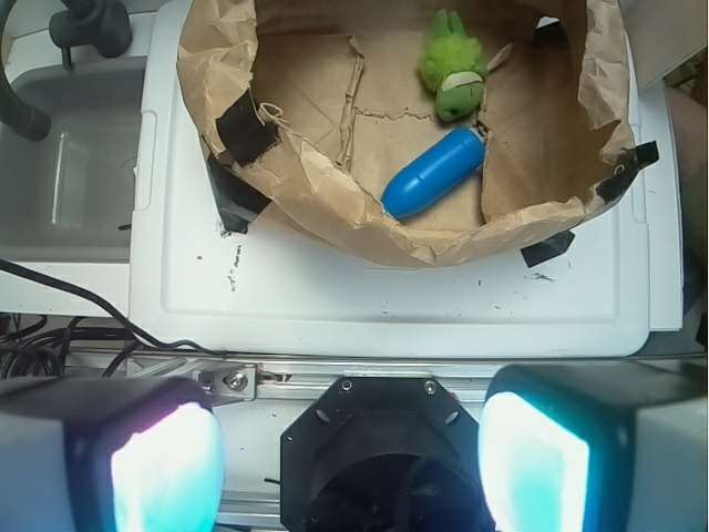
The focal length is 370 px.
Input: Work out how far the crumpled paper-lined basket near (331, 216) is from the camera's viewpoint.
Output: 164 millimetres
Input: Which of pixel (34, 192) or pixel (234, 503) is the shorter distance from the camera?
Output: Pixel (234, 503)
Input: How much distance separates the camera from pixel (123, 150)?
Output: 341 millimetres
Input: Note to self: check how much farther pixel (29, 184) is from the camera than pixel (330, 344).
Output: 58 millimetres
